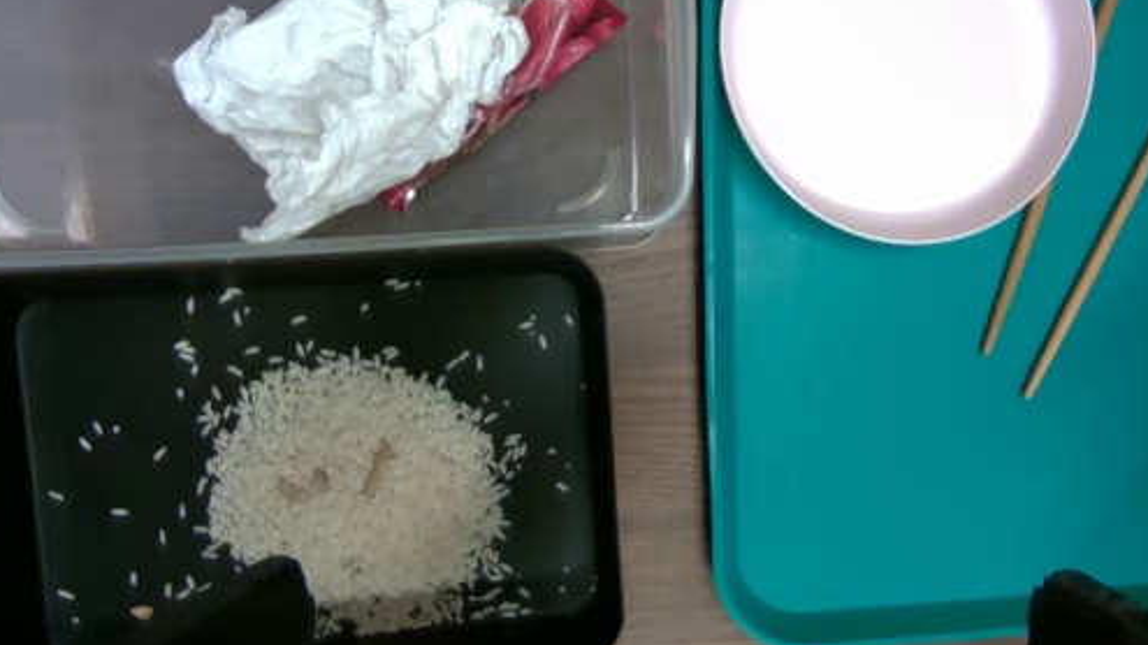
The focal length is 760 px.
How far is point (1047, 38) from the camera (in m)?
0.373
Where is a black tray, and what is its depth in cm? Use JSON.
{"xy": [56, 363], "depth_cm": 33.2}
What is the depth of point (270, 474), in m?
0.346
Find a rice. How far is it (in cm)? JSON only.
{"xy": [351, 513], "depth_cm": 35.2}
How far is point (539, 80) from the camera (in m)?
0.323
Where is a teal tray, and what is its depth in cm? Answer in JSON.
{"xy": [917, 490], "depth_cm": 38.9}
